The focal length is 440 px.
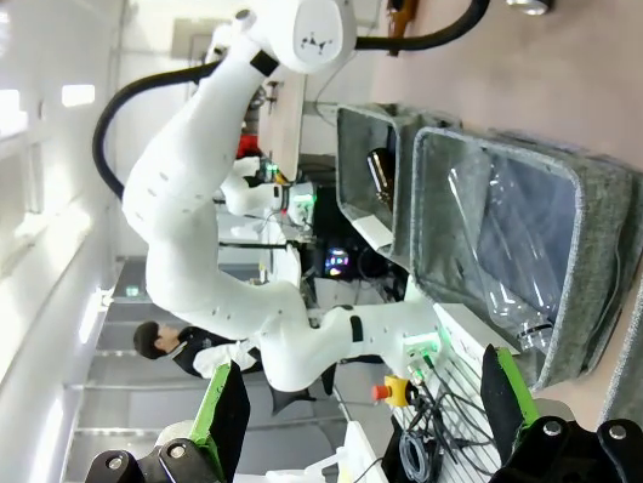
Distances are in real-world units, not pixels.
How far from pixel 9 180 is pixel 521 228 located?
305.2cm

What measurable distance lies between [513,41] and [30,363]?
130.41 inches

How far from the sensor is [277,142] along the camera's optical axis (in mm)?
2113

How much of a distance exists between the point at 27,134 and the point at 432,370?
124.48 inches

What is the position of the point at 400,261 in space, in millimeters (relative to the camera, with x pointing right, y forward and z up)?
(125, 688, -31)

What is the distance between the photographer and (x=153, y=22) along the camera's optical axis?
4778 millimetres

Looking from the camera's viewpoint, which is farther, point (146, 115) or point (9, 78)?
point (146, 115)

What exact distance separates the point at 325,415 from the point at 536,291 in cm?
342.5

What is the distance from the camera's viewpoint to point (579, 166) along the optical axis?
0.308 metres

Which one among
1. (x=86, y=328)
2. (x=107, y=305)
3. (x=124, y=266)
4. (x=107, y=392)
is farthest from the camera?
(x=124, y=266)

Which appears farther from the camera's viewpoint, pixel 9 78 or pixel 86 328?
pixel 86 328

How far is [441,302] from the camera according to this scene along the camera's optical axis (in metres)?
0.550

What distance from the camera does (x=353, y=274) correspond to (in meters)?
2.874

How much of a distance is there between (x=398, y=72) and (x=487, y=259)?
1.525 feet

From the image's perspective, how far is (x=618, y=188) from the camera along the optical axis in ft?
0.997

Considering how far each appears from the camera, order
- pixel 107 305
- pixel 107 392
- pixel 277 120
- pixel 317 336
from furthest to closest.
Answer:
pixel 107 305
pixel 107 392
pixel 277 120
pixel 317 336

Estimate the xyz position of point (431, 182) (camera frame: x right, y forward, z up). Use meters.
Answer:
(0.144, 0.566, 0.078)

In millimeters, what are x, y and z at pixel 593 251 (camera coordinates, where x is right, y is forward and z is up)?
(220, 310, -6)

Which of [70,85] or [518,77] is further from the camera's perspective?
[70,85]

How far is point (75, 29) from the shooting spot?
342.9cm

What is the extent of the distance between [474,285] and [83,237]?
4.286 m

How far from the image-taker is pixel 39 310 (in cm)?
281.7

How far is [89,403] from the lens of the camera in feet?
10.501
